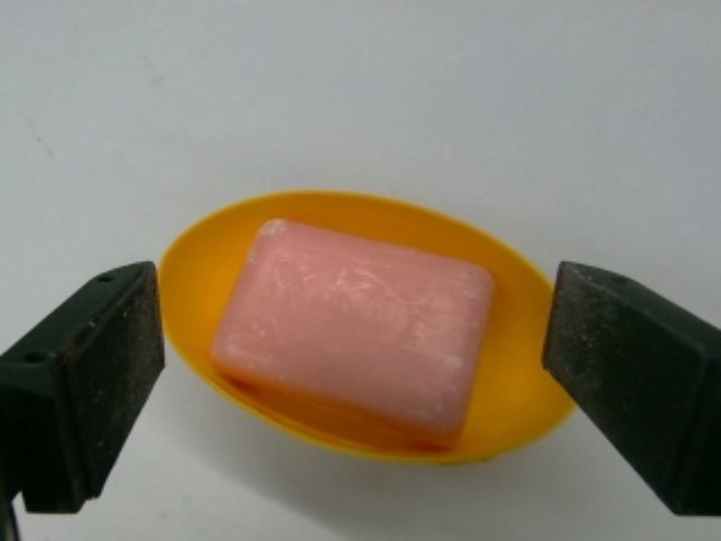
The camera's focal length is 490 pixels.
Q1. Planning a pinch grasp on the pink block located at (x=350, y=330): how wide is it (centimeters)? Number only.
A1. 5.0

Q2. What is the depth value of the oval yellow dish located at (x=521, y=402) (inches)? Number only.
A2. 5.3

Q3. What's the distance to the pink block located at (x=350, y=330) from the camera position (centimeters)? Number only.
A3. 14.0

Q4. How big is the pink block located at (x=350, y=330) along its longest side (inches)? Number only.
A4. 2.9

